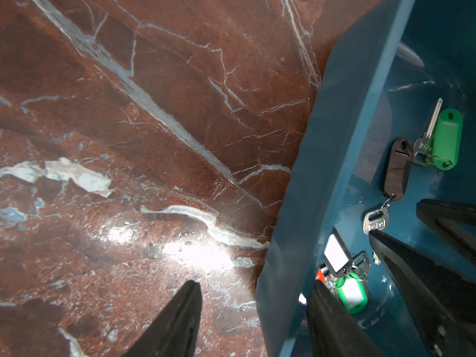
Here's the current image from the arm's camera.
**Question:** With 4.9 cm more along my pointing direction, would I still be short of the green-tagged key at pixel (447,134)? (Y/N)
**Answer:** Y

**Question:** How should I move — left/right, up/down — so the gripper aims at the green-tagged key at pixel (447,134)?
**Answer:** right: 16.2 cm, up: 4.3 cm

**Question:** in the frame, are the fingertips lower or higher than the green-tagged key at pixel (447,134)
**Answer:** lower

